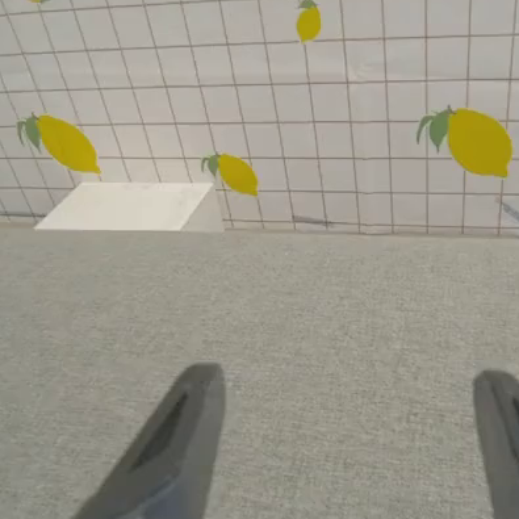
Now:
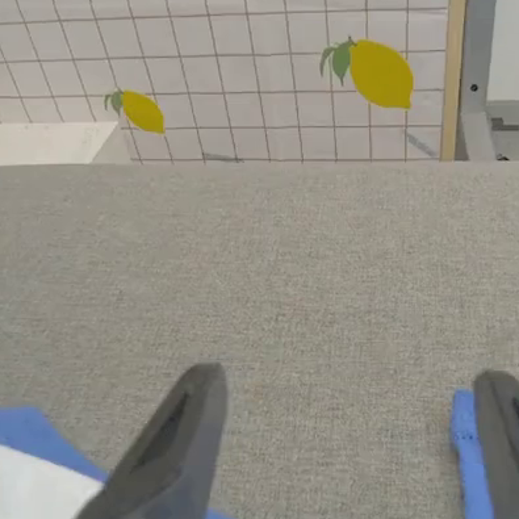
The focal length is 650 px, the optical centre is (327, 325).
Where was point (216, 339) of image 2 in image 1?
[341, 440]
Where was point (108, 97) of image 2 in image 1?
[205, 160]
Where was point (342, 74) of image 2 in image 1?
[438, 141]
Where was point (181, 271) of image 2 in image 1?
[300, 357]
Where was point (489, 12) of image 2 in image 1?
out of view
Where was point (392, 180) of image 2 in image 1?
out of view
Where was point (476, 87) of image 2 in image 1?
out of view
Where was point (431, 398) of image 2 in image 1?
out of view
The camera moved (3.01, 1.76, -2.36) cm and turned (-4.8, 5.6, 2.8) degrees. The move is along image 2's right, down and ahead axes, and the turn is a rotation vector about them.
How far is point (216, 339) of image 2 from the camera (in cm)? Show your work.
Same point in image 1: (341, 440)
Lens distortion: small
Without the rotation = (341, 440) rotated by (4.8, -5.6, -2.8) degrees = (282, 385)
Shift in x = 282 - 216 = 66 px
Pixels from centre = 282 - 327 = -45 px
Depth = (focal length * move right - pixels from centre * move ahead) / shift = (650 * 3.01 - (-45) * (-2.36)) / 66 = (1956.5 - 106.2) / 66 = 1850.3 / 66 = 28.0 cm
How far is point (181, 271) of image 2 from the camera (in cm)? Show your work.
Same point in image 1: (300, 357)
Lens distortion: small
Without the rotation = (300, 357) rotated by (4.8, -5.6, -2.8) degrees = (236, 305)
Shift in x = 236 - 181 = 55 px
Pixels from centre = 236 - 327 = -91 px
Depth = (focal length * move right - pixels from centre * move ahead) / shift = (650 * 3.01 - (-91) * (-2.36)) / 55 = (1956.5 - 214.76) / 55 = 1741.74 / 55 = 31.7 cm
